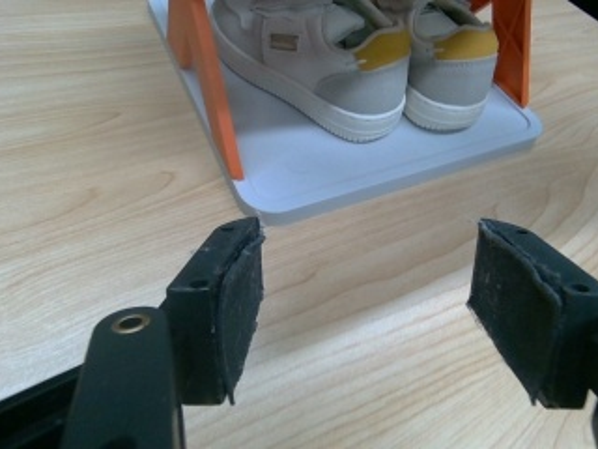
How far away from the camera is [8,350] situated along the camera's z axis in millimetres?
183

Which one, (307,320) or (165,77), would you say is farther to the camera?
(165,77)

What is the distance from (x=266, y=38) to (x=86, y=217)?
153 millimetres

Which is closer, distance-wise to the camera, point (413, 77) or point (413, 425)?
point (413, 425)

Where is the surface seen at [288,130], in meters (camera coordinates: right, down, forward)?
(-0.006, -0.063, 0.271)

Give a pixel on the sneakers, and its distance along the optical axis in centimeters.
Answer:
(354, 57), 22.9 centimeters

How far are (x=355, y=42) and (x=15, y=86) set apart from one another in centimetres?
22.3

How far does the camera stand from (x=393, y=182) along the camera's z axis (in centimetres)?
25.4

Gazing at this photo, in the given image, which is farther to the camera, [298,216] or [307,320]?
[298,216]

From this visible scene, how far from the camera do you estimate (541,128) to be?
0.297m

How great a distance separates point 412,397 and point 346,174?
5.20 inches

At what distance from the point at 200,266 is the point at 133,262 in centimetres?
15.4

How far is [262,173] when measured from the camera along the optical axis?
245 mm

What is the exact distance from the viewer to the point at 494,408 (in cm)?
18.5

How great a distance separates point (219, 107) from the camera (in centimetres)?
21.9

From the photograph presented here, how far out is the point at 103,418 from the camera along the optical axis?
4.9cm

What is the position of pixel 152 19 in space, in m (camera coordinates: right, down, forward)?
(-0.121, -0.169, 0.343)

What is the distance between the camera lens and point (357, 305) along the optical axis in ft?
0.691
